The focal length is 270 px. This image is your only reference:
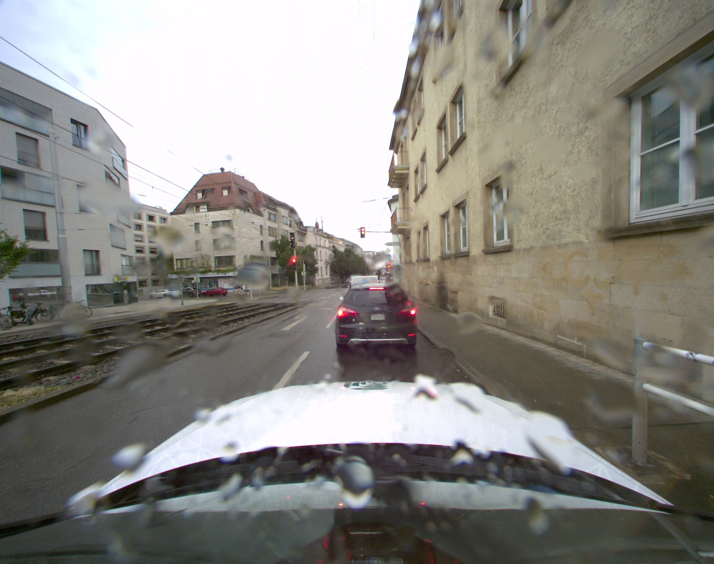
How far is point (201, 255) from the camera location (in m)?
48.7

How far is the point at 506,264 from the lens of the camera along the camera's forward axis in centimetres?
647

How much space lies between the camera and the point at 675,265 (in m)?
2.98

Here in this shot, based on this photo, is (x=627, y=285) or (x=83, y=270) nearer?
(x=627, y=285)

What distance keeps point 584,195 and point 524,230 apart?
5.16ft

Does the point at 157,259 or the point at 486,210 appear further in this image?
the point at 157,259

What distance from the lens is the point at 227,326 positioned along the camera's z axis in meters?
9.52

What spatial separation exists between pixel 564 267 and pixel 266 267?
5578cm

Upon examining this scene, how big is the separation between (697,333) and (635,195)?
186cm

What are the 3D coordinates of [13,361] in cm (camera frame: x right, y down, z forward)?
(-817, 187, 625)

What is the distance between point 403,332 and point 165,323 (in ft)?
38.5

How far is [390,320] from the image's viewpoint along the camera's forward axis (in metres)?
5.32

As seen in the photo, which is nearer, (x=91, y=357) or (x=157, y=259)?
(x=91, y=357)

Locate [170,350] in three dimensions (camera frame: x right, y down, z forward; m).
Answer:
(-4.16, 1.50, 5.78)

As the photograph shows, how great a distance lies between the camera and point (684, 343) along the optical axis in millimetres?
2882

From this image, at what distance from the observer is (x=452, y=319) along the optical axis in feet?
29.3

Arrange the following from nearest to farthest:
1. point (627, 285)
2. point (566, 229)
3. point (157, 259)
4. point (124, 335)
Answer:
point (627, 285), point (566, 229), point (124, 335), point (157, 259)

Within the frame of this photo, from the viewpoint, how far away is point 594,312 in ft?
13.3

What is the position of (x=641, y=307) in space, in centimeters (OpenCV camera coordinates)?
(351, 33, 335)

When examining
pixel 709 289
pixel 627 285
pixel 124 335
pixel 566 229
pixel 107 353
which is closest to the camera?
pixel 709 289

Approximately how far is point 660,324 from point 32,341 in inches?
589

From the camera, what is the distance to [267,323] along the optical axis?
10.3 metres

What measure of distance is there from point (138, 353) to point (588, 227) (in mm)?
9279
